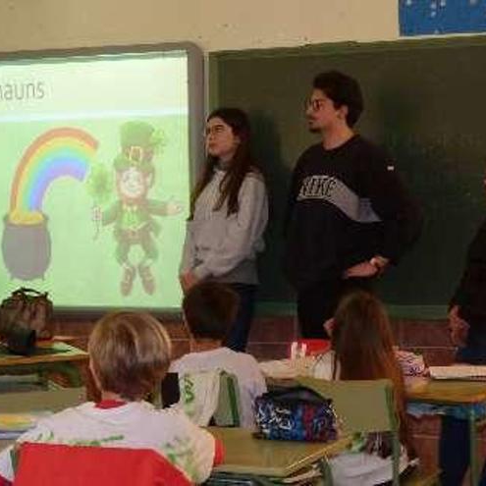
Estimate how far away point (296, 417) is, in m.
3.717
